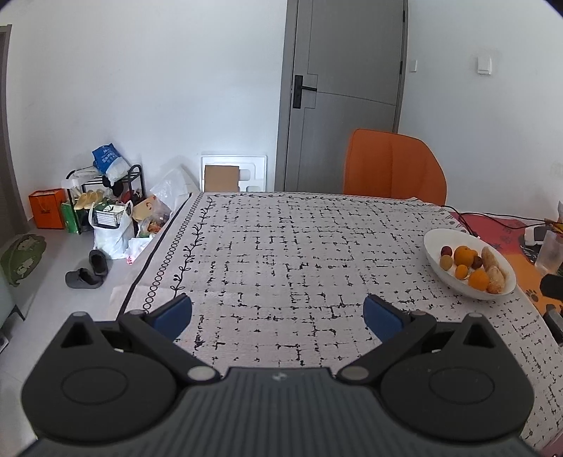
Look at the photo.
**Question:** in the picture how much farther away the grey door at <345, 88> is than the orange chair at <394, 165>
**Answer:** About 64.9 cm.

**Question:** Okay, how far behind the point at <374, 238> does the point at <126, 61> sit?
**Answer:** About 84.2 cm.

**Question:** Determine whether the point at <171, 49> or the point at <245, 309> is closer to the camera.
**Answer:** The point at <245, 309>.

